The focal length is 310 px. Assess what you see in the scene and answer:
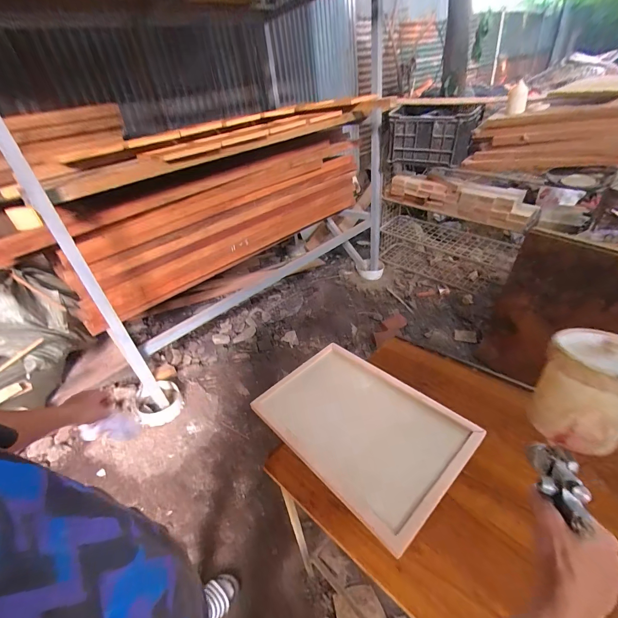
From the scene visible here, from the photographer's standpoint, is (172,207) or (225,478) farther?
(172,207)

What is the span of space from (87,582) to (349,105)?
2822 mm

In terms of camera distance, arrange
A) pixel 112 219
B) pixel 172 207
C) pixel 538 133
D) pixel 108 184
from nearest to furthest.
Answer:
pixel 108 184, pixel 112 219, pixel 172 207, pixel 538 133

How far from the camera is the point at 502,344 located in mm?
2034

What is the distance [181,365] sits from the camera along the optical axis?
2122 mm

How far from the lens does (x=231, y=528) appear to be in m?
1.334

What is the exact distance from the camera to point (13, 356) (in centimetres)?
147.9

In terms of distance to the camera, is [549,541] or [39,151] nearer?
[549,541]

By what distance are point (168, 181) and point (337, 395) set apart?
156.7 cm

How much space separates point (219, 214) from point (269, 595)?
6.717 feet

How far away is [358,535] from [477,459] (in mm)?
320

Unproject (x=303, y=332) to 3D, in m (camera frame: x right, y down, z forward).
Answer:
(-0.053, 0.194, 2.479)

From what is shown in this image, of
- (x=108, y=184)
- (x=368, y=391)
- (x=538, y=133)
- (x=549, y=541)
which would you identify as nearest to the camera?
(x=549, y=541)

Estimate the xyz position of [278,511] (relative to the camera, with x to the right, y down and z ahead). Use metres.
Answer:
(-0.143, 0.927, 1.355)

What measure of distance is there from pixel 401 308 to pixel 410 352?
1.772 m

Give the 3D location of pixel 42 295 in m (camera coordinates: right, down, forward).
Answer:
(-1.532, -0.074, 1.659)

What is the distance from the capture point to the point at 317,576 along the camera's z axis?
1.157m

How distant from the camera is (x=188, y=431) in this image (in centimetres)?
167.4

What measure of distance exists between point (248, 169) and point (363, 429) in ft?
6.481

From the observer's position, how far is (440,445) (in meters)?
0.604

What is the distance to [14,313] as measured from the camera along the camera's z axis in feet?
4.993

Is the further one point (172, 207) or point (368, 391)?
point (172, 207)

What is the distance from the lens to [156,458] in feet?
5.104
